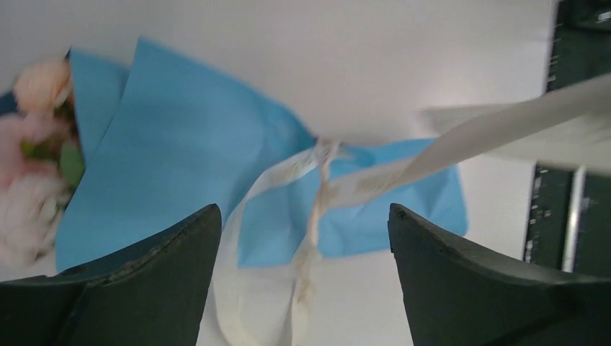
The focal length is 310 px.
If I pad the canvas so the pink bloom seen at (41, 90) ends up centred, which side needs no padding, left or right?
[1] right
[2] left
[1]
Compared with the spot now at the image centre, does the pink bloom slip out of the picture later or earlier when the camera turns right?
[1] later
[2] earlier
[2]
